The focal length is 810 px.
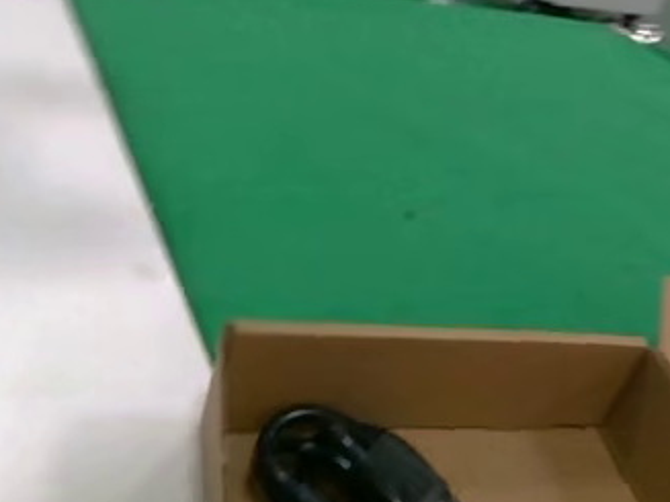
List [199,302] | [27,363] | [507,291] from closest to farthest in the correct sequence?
[27,363]
[199,302]
[507,291]

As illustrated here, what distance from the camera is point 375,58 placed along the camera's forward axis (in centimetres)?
60.6

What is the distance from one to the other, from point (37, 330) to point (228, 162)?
15.5 centimetres

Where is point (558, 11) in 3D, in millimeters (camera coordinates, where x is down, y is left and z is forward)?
(-984, -912, 3149)

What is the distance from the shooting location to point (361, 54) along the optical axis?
606 mm

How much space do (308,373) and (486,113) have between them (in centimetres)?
34.5

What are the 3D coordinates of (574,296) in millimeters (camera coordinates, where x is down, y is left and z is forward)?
(25, -133, 434)

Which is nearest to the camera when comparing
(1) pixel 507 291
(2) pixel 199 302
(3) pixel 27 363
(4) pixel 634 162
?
(3) pixel 27 363

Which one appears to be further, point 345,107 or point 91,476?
point 345,107

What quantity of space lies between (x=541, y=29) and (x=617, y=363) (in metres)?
0.52

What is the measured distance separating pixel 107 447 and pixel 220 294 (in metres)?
0.09

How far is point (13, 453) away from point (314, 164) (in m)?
0.24

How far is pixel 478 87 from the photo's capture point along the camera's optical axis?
616 mm

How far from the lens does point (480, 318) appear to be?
39.9 cm

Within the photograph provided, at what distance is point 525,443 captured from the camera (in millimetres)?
338

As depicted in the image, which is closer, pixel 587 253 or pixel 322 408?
pixel 322 408

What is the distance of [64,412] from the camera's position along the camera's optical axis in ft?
1.00

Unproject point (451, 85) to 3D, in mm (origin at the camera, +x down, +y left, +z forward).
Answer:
(-127, -90, 605)

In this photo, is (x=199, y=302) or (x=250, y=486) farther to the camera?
(x=199, y=302)

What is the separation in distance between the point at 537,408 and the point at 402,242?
0.13 meters

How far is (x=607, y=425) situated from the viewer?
34.8 centimetres

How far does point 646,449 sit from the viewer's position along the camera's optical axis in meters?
0.32

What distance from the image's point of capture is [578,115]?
0.62 m
